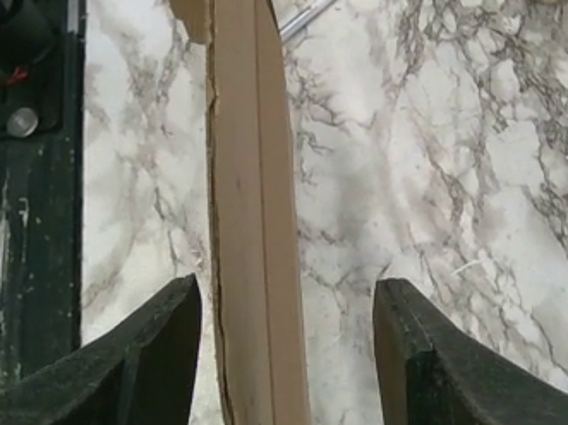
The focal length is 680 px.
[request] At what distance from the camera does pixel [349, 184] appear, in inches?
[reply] 21.1 inches
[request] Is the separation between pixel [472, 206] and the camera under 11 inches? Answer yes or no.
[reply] no
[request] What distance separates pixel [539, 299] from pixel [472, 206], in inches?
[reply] 3.3 inches
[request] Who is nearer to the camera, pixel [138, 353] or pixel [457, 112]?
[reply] pixel [138, 353]
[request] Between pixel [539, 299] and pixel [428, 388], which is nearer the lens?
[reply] pixel [428, 388]
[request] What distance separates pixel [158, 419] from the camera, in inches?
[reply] 4.4 inches
